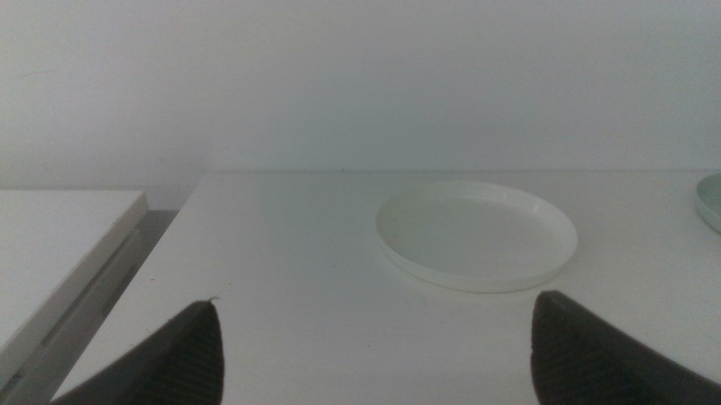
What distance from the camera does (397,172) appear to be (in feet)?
2.069

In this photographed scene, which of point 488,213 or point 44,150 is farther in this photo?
point 44,150

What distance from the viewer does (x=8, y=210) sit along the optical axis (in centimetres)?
54.3

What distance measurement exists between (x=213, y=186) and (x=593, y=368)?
0.560m

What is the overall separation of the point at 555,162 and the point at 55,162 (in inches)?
24.57

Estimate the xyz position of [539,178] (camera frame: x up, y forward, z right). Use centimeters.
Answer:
(3.2, 61.2, 20.7)

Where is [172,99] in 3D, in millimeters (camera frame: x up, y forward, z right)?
(124, 601, -227)

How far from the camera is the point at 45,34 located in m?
0.564

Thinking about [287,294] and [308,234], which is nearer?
[287,294]

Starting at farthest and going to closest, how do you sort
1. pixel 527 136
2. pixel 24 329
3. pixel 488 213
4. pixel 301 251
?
pixel 527 136, pixel 488 213, pixel 301 251, pixel 24 329

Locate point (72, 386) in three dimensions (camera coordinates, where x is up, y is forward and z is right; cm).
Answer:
(-11.3, 31.8, -18.2)

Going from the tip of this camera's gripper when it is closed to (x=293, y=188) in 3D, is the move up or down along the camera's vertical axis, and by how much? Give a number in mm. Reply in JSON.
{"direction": "up", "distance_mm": 48}

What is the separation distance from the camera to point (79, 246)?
0.473 metres

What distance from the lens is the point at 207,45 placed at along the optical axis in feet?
1.873

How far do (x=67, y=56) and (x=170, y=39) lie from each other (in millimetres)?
121

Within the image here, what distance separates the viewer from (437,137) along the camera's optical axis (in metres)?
0.623

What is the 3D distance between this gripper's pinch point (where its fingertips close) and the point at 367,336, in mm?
255

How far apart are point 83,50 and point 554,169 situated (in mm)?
571

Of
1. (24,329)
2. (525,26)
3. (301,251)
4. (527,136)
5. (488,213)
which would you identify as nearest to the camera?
(24,329)

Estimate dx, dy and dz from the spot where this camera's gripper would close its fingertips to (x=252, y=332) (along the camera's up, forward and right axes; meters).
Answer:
(-0.064, 0.252, -0.086)

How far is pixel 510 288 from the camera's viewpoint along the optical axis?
404mm

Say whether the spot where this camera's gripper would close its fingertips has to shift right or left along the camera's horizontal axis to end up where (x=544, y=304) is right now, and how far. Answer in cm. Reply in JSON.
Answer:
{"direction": "right", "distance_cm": 3.5}

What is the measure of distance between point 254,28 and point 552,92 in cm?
34.8

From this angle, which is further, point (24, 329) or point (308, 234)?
point (308, 234)

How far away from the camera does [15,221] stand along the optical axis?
52.2cm

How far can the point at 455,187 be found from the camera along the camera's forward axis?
0.553m

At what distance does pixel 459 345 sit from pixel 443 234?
5.93 inches
